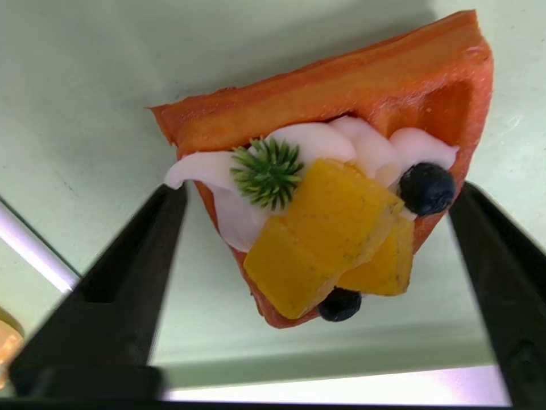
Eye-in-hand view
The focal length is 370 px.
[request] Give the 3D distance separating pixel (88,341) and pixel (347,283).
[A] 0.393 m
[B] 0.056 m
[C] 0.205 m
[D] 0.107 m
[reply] B
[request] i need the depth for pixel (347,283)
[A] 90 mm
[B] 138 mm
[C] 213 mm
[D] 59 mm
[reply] A
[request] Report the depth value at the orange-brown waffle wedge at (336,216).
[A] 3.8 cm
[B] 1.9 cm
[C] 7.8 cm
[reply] C
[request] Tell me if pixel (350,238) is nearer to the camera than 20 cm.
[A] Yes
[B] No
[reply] A
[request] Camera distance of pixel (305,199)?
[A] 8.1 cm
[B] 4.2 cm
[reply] A
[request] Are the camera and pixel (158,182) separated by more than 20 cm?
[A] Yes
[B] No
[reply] B
